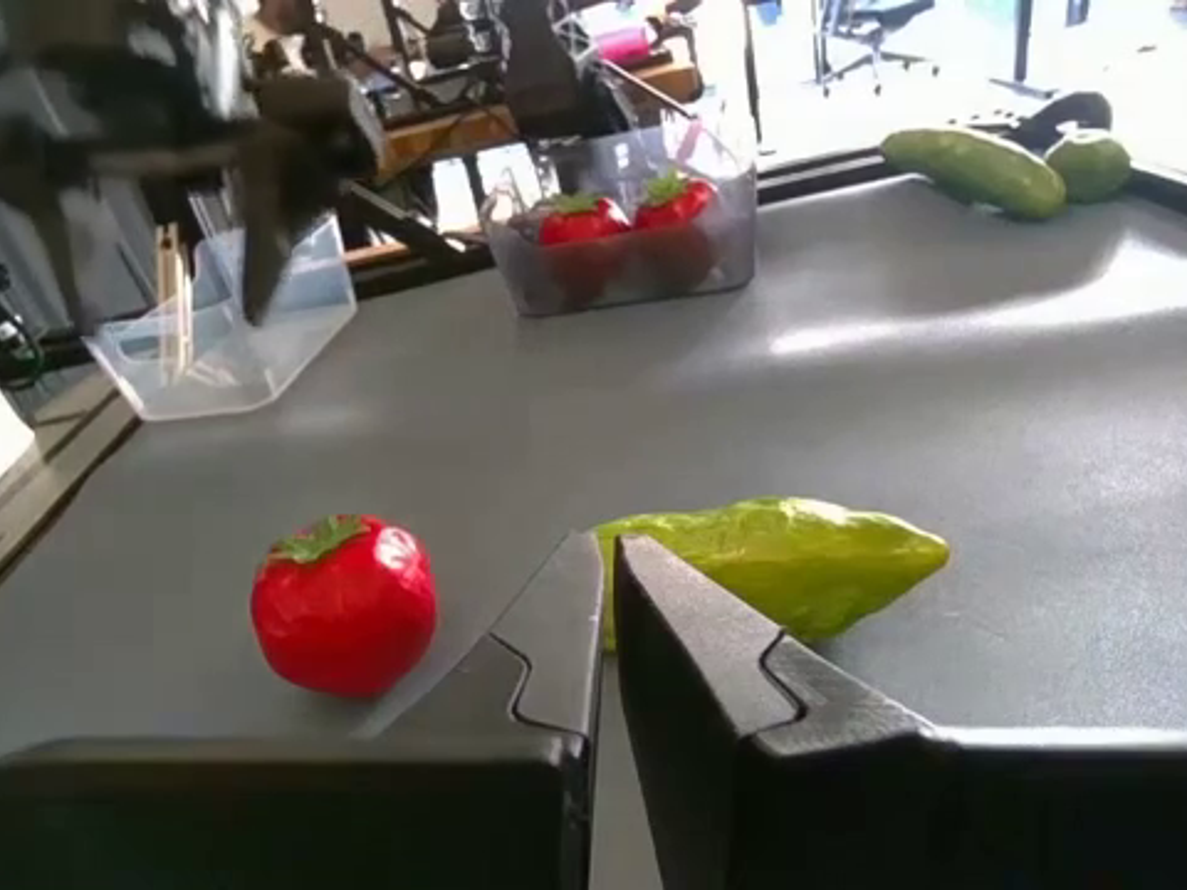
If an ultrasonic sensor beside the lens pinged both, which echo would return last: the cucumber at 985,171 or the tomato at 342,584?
the cucumber

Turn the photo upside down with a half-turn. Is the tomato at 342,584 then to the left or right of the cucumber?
right

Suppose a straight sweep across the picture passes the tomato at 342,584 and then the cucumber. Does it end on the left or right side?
right

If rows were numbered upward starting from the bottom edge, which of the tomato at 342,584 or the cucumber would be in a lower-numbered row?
the tomato

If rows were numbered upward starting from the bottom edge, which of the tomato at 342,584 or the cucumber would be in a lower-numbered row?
the tomato

